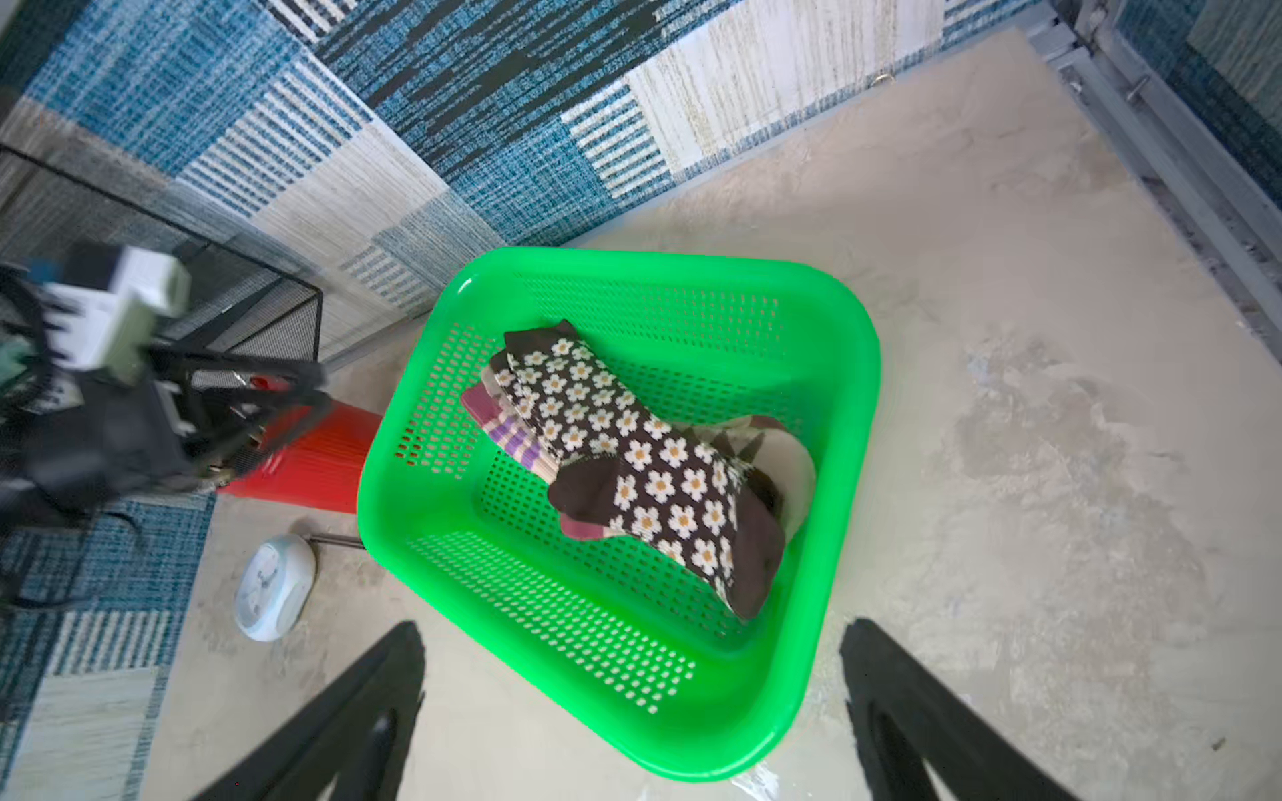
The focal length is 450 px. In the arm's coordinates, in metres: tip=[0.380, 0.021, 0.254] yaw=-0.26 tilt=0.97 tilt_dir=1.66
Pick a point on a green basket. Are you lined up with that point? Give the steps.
Green basket: pixel (728, 338)
Going straight down, the gripper lands at: (774, 635)
Offset right in the image: about -0.023 m
Offset up in the image: about 0.191 m
Image right, in the arm's axes = (cos(yaw), sin(yaw)) = (cos(-0.26), sin(-0.26)) = (0.966, -0.257)
Image up, in the arm's axes = (-sin(yaw), cos(yaw)) = (0.257, 0.966)
Move = offset right * image right + offset up * image up = -0.023 * (0.966, -0.257) + 0.191 * (0.257, 0.966) = (0.027, 0.190) m
Target = tip + move = (0.380, 0.021) + (0.027, 0.190) = (0.407, 0.211) m
Distance to move = sqrt(0.027^2 + 0.190^2) = 0.192 m
Lined up (within 0.02 m)? 0.192 >= 0.02, so no
